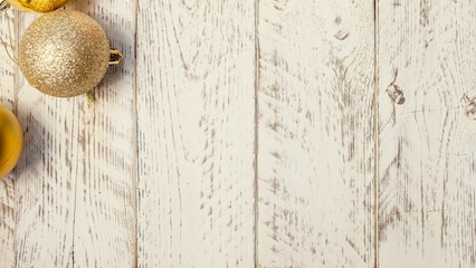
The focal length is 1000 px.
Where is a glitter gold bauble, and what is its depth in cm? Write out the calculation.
Position in the image: (65, 54)
Endpoints: (19, 55), (119, 53)
Size in pixels = √((119 - 19)² + (55 - 53)²) = 100 px
Physical size ≈ 6.8 cm
Depth = focal length · physical size / size in pixels = 1000 · 6.8 / 100 = 68.0 cm
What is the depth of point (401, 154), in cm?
70.1
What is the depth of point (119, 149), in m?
0.718
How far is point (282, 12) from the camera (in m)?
0.710
